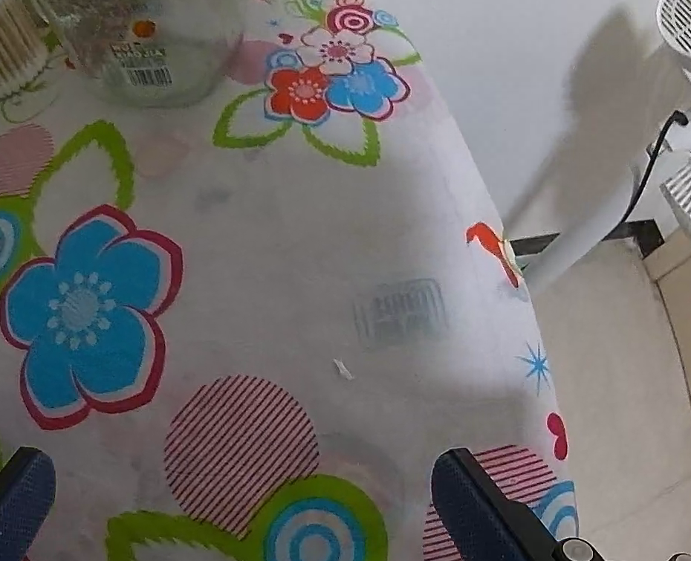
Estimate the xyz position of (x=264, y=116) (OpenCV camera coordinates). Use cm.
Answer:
(-3.5, -7.8, 20.4)

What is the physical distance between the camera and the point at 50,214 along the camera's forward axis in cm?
17.8

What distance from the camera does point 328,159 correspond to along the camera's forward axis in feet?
0.64

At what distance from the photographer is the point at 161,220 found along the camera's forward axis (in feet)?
0.59

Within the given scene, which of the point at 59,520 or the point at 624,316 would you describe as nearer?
the point at 59,520

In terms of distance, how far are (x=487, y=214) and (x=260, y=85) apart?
12.4 centimetres

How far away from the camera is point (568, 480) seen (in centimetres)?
15.3

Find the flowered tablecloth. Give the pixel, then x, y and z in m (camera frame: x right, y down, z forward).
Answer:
(247, 261), at (-0.038, -0.008, 0.174)

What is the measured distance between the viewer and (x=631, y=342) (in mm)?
991

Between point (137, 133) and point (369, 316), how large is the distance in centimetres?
14.0

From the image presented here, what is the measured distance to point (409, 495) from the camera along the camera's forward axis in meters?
0.15

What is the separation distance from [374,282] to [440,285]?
2.7 centimetres

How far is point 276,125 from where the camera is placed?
0.20 meters

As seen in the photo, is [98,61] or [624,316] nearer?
[98,61]

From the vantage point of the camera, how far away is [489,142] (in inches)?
21.88

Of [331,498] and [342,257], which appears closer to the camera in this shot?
[331,498]

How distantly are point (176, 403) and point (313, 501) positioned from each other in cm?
6.0

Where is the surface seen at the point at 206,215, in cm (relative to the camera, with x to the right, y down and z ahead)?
(-5.7, -2.8, 18.1)
